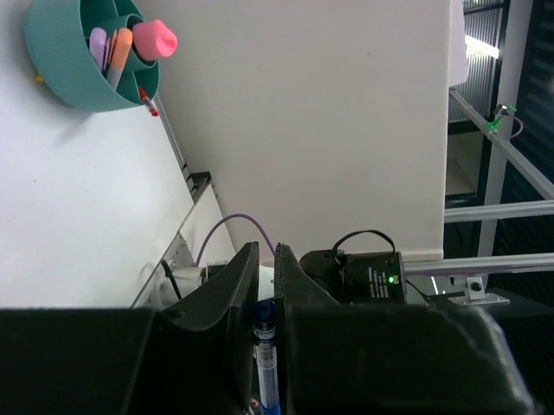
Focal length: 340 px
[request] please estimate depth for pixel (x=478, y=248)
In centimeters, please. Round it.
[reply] roughly 397 centimeters
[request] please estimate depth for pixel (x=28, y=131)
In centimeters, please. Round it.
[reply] roughly 39 centimeters
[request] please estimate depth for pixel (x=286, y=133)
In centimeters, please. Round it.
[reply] roughly 75 centimeters
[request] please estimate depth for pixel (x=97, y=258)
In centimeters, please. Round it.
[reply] roughly 47 centimeters
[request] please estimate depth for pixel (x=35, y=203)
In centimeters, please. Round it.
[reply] roughly 39 centimeters
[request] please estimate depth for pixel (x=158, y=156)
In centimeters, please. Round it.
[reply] roughly 65 centimeters
